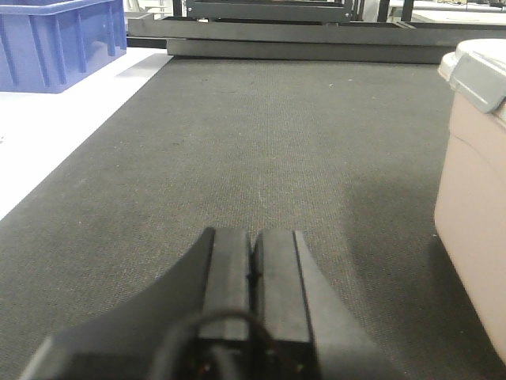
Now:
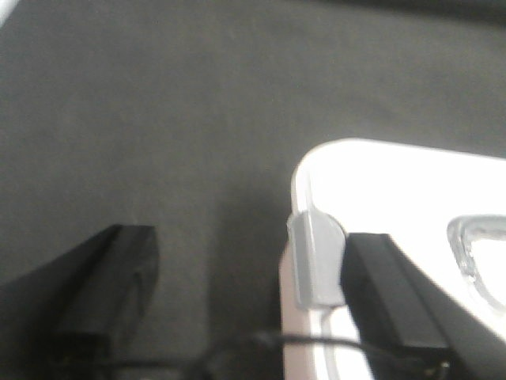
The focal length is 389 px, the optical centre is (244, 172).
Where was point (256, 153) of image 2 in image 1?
[375, 154]
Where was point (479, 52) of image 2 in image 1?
out of view
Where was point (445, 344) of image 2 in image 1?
out of view
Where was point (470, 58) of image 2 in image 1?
out of view
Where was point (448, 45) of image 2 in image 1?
out of view
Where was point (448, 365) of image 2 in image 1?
on the gripper
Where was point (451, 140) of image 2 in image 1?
out of view
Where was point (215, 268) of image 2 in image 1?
[353, 228]
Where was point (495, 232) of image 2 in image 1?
out of view
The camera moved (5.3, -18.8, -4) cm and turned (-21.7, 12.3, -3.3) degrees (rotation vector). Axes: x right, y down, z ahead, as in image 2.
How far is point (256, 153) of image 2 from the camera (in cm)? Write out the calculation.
Match in image 1: (375, 154)
Lens distortion: small
With the camera's turn undone = (375, 154) rotated by (21.7, -12.3, 3.3) degrees = (299, 6)
Shift in y = 6 - 153 = -147 px
Pixels from centre = 6 - 172 = -166 px
Depth = (focal length * move down - pixels from centre * move ahead) / shift = (389 * (-18.8) - (-166) * (-4)) / (-147) = (-7313.2 - 664) / (-147) = -7977.2 / (-147) = 54.3 cm
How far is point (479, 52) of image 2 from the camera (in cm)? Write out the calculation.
Match in image 1: out of view, so can't triangulate
Depth by eye: about 79.7 cm
